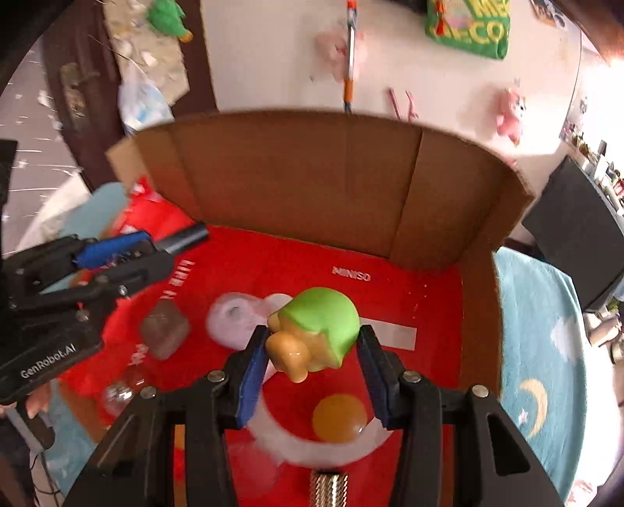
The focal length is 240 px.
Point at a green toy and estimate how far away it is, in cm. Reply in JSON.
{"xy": [317, 328], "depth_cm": 9.8}
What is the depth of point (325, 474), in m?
0.120
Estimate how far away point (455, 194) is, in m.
0.141
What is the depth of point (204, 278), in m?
0.224
